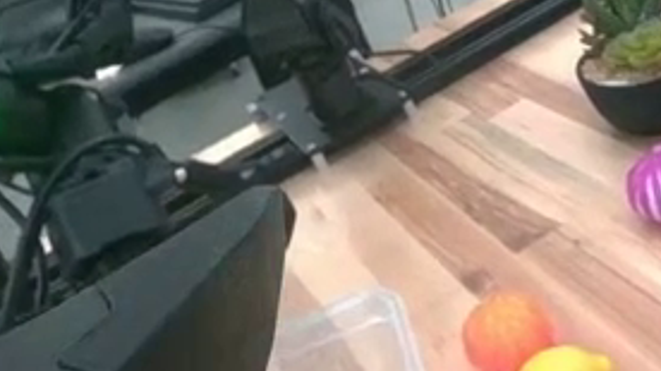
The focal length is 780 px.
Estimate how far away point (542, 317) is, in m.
0.450
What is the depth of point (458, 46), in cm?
88.7
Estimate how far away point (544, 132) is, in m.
0.681
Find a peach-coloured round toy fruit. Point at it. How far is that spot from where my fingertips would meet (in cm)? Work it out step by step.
Where the fingertips would meet: pixel (482, 212), depth: about 10.9 cm
Peach-coloured round toy fruit: pixel (508, 329), depth: about 44.2 cm
Forward = object depth - fingertip depth = 44.2 - 10.9 = 33.3 cm
Right of the fingertips: about 4.7 cm
Down from the fingertips: about 12.3 cm
Total distance = sqrt(forward^2 + right^2 + down^2) = sqrt(33.3^2 + 4.7^2 + 12.3^2) = 35.8 cm
